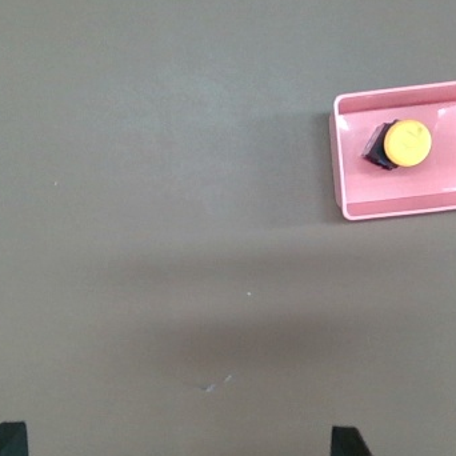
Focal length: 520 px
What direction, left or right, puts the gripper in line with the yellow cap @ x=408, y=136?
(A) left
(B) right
B

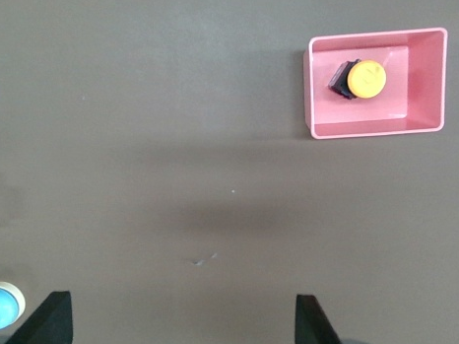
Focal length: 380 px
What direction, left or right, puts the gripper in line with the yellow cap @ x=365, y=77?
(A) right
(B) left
A

